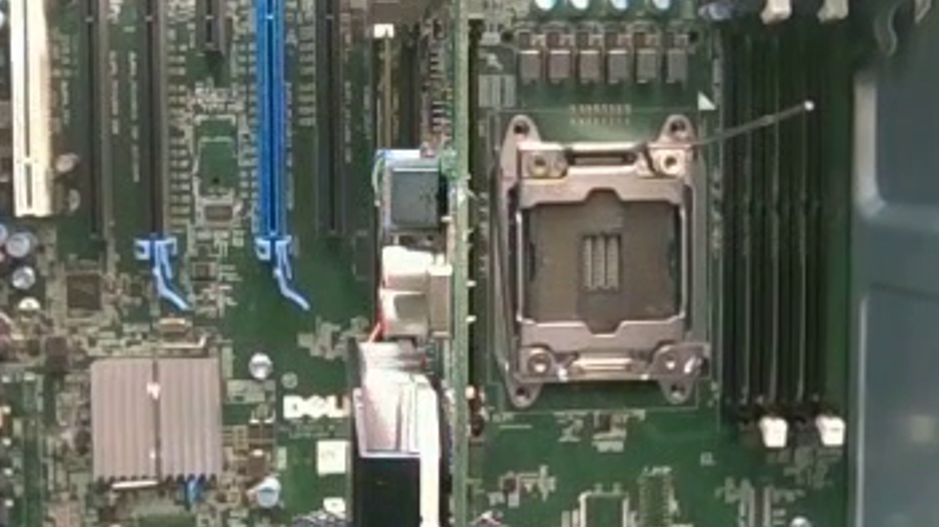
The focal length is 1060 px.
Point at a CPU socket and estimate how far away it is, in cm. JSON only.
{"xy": [603, 223], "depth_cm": 37.2}
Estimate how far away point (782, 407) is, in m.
0.37
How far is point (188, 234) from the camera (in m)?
0.37
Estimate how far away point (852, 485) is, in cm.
37.9
